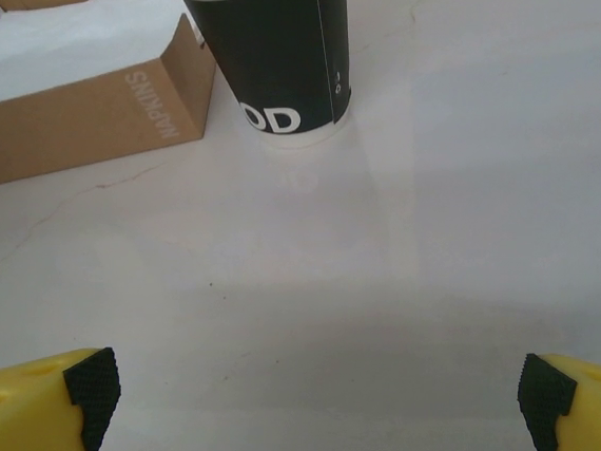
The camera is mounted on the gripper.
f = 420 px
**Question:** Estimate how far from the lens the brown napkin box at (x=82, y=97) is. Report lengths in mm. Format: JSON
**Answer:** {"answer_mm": 247}

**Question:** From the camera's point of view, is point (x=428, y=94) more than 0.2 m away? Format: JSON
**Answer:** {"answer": true}

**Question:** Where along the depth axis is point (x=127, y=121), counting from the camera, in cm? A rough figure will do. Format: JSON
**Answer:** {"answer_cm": 26}

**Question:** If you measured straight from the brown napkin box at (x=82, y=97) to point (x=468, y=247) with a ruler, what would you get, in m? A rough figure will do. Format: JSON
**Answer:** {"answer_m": 0.23}

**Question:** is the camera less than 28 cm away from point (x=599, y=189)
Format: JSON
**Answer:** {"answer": true}

